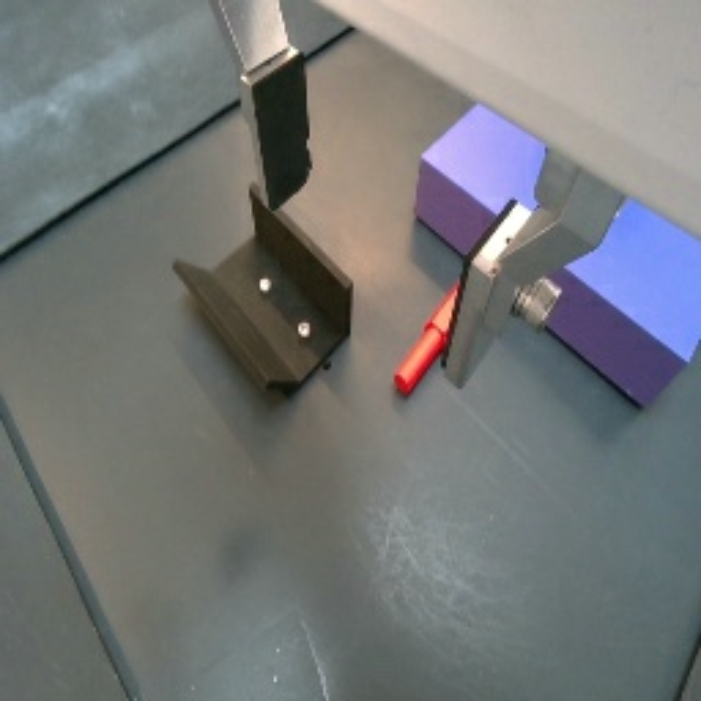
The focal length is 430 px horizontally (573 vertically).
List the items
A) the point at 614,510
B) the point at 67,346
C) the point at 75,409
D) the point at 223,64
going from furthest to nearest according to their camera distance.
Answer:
the point at 223,64
the point at 67,346
the point at 75,409
the point at 614,510

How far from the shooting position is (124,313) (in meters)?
0.365

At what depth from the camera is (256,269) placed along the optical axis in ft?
1.236

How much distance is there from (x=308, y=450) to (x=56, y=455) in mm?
184

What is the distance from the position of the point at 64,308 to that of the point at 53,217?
85 millimetres

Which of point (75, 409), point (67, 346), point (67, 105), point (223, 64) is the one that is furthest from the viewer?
point (223, 64)

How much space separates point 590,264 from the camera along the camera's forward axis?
0.318m

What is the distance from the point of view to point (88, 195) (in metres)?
0.422

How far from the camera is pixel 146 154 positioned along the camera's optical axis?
44.1 cm

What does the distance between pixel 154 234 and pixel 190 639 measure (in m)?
0.274

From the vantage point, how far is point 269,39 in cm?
14.8

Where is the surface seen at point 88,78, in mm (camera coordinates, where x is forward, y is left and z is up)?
(416, 249, 201)

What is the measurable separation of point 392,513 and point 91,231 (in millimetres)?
342

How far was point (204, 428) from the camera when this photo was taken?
31.9cm

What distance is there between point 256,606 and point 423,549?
4.36 inches

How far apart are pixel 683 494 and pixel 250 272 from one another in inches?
13.93

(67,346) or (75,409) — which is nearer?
(75,409)

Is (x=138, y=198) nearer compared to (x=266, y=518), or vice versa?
(x=266, y=518)

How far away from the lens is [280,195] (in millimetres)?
178

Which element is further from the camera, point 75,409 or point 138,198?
point 138,198

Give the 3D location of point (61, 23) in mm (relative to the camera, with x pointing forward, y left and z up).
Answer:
(405, 269, 235)

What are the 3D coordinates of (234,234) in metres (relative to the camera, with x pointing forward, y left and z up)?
(0.405, 0.103, 0.082)

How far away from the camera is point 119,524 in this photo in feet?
0.944
